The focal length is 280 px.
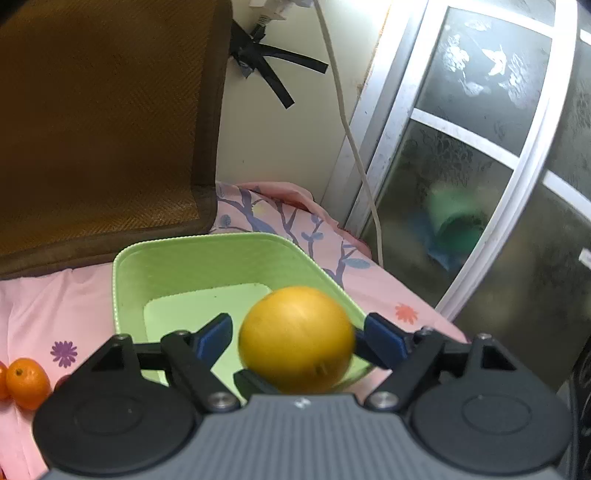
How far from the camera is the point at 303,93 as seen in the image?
0.383m

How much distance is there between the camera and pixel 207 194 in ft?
1.166

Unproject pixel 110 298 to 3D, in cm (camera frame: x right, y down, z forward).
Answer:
(-17.2, 4.0, 20.2)

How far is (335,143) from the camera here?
0.494 m

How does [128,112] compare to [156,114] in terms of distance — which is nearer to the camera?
[128,112]

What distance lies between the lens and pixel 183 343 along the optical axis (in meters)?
0.086

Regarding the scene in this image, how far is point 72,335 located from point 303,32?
0.461m

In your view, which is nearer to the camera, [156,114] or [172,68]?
[172,68]

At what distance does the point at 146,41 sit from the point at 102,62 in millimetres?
53

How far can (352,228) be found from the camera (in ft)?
1.875

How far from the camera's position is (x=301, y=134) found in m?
0.433

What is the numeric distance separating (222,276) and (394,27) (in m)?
0.516

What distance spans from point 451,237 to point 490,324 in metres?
0.164

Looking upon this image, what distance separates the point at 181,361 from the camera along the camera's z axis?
74mm

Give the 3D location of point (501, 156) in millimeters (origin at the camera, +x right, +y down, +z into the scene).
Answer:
(313, -153, 329)

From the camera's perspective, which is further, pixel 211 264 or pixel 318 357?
pixel 211 264

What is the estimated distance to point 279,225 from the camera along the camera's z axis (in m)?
0.415

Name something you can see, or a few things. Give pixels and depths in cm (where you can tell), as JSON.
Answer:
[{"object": "green tub", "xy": [207, 264], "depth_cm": 24.4}, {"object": "big yellow citrus", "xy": [297, 338], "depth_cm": 12.8}, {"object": "small oranges", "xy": [28, 382]}]
